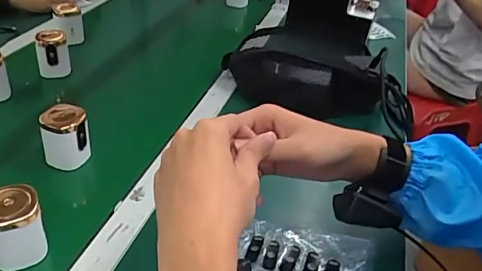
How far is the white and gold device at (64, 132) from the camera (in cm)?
61.0
